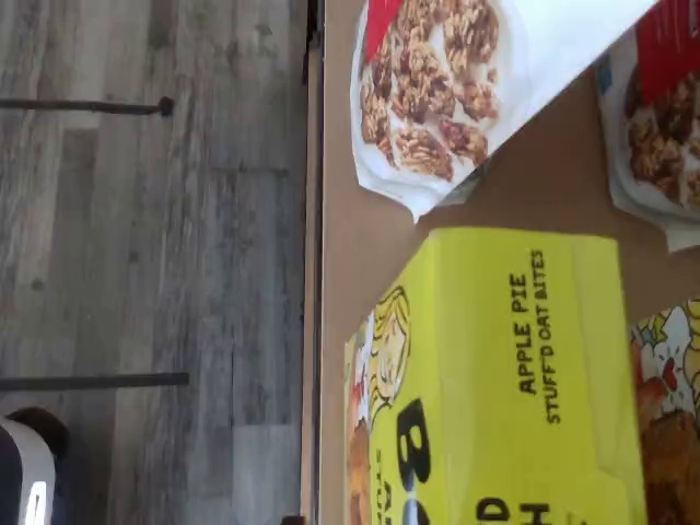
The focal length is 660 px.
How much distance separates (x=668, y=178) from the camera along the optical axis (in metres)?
0.299

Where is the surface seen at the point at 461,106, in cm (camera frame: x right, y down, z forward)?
(3.6, -6.0, 23.6)

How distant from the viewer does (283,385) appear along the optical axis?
1010 millimetres

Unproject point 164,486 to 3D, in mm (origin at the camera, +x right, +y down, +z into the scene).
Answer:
(-279, 302, 949)

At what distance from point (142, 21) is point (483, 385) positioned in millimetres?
1216

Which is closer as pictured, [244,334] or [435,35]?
[435,35]

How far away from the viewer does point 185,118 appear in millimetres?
1133

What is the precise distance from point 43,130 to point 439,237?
111.4 cm

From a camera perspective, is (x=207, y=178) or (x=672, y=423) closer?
(x=672, y=423)

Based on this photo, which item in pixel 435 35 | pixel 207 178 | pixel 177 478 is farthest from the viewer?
pixel 207 178

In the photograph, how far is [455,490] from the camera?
14.2 centimetres

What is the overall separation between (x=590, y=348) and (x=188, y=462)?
2.953 feet

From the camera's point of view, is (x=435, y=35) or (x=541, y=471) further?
(x=435, y=35)

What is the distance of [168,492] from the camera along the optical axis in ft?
3.108

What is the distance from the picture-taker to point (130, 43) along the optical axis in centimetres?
117.1

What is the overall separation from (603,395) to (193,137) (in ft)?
3.486

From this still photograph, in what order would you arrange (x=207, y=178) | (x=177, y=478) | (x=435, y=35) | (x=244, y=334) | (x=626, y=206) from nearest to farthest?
1. (x=435, y=35)
2. (x=626, y=206)
3. (x=177, y=478)
4. (x=244, y=334)
5. (x=207, y=178)

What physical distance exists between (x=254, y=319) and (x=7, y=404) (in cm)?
37.2

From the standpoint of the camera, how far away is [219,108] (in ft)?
3.759

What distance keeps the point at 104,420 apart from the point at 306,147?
543mm

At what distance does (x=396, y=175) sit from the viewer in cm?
29.7

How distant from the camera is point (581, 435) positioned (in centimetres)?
14.7

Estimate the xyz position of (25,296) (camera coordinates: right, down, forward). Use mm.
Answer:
(-510, 34, 1015)
